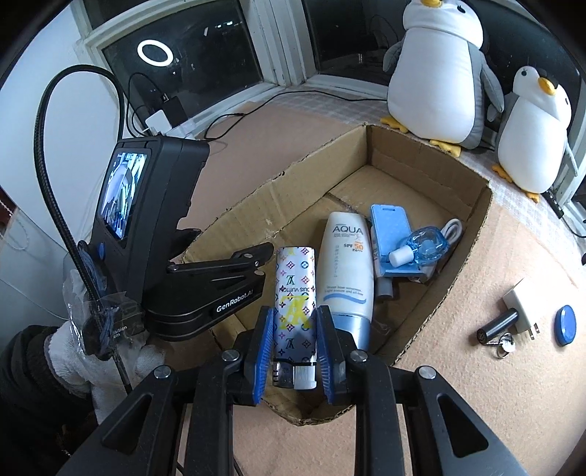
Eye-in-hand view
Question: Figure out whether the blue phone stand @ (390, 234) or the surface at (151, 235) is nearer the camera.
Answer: The surface at (151, 235).

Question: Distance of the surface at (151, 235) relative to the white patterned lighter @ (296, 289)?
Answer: 7.7 cm.

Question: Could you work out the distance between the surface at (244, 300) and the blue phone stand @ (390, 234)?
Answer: 13.3 cm.

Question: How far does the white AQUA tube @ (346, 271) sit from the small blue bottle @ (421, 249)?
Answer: 6.7 cm.

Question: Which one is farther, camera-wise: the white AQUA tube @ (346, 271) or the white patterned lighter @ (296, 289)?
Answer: The white AQUA tube.

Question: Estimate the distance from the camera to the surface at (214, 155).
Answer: 36.6 cm.

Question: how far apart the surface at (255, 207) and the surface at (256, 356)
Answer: 15.2 cm.

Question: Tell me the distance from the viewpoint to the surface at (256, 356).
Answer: 7.8 cm.

